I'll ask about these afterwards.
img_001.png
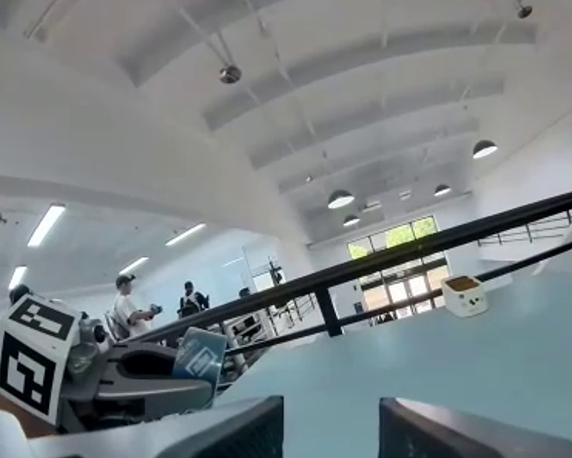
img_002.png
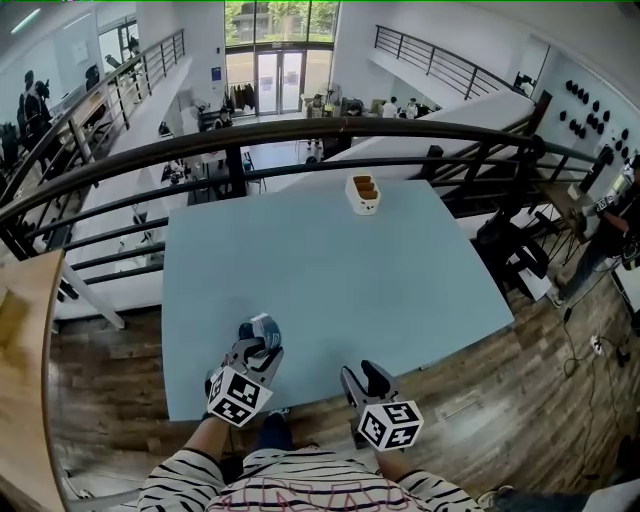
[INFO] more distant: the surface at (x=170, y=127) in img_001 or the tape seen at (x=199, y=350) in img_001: the surface at (x=170, y=127) in img_001
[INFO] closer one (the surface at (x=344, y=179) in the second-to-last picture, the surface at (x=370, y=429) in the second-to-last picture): the surface at (x=370, y=429) in the second-to-last picture
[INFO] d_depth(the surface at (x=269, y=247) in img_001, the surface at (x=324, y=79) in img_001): 2.22 meters
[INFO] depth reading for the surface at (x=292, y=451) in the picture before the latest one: 0.27 meters
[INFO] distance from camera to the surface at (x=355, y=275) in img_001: 0.89 meters
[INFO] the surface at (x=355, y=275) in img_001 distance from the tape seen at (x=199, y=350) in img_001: 0.77 meters
